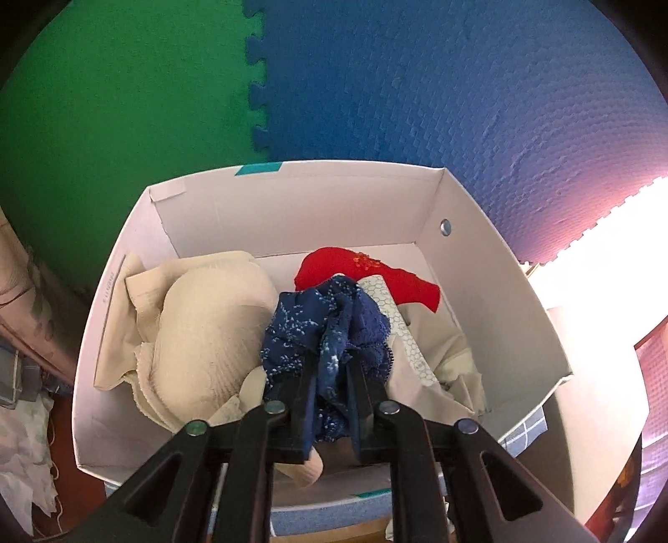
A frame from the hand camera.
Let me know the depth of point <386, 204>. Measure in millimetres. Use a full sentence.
From the viewpoint of this photo, point <386, 204> is 246 mm away.

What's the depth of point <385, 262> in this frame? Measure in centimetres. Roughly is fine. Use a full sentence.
From where the picture was taken, point <385, 262> is about 28 cm away.

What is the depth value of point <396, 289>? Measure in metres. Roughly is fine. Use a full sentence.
The distance from the camera to point <396, 289> is 0.20 m.

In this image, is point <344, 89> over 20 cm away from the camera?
Yes

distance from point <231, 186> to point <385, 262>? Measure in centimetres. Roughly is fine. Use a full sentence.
Going straight from point <231, 186> to point <385, 262> covers 18 cm.

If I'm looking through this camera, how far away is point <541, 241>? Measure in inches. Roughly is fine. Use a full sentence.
Measured from the camera, point <541, 241> is 23 in away.

